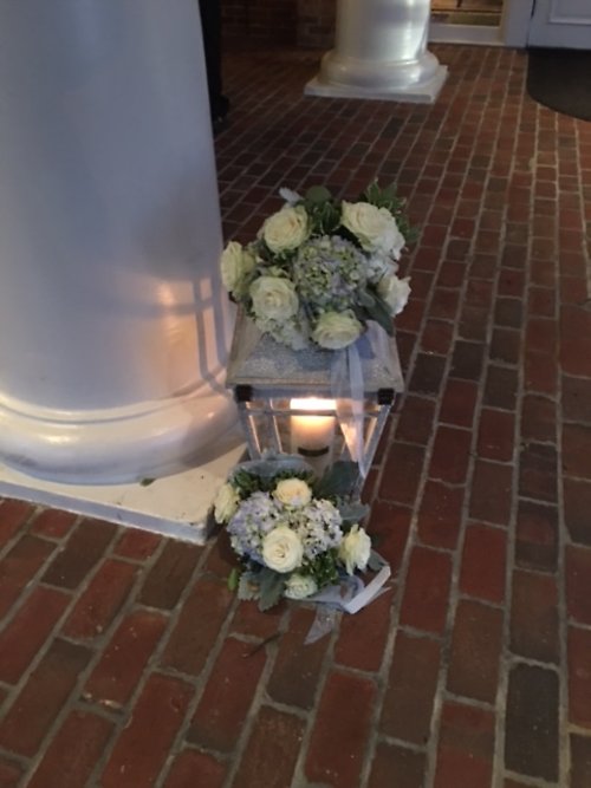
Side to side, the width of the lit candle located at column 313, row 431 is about 8cm.
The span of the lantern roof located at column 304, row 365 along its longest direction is 30cm.
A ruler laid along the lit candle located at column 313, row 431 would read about 15cm.
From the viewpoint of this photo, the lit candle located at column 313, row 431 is 200cm away.
